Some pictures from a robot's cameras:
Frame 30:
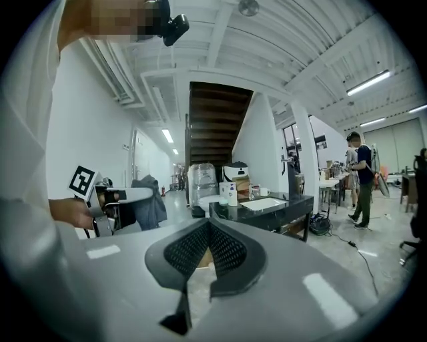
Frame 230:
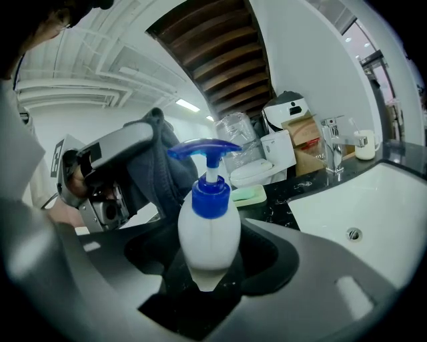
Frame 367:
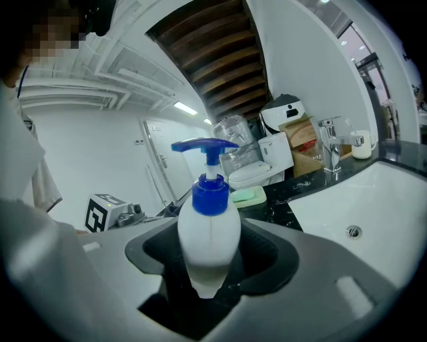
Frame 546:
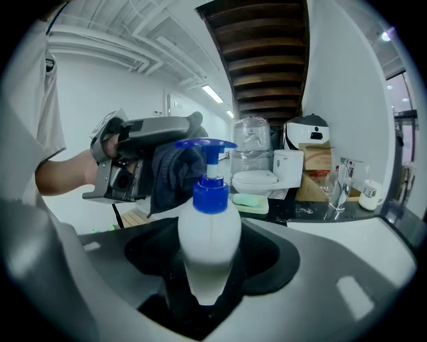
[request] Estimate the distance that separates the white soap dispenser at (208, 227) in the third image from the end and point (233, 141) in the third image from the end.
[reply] Approx. 1.27 m.
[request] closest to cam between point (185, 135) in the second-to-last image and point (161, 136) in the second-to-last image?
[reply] Point (161, 136) in the second-to-last image.
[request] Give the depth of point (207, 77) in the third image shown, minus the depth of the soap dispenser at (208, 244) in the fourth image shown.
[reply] 1.23 m.
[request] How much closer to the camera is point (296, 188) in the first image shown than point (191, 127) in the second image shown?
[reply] 1.54 m.
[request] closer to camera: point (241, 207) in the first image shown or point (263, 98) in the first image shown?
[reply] Point (241, 207) in the first image shown.
